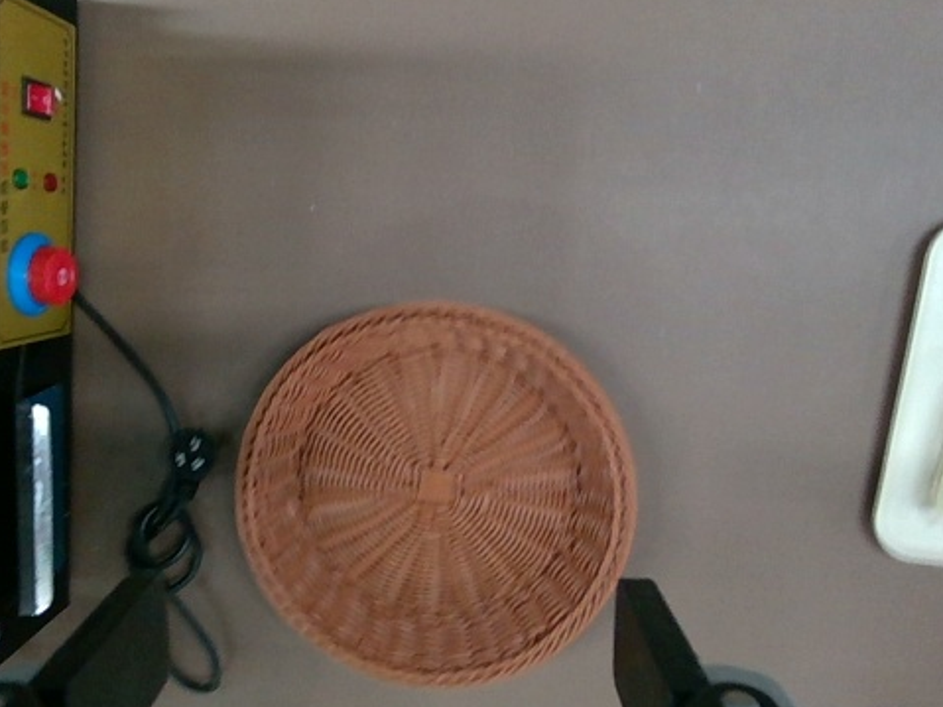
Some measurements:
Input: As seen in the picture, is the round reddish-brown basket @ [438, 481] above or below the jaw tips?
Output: Above.
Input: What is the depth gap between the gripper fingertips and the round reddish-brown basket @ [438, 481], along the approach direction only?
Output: 16.3 inches.
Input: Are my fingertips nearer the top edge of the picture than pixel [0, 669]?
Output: Yes.
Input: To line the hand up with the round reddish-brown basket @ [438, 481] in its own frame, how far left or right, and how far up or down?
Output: Right by 0.1 inches / down by 4.9 inches.
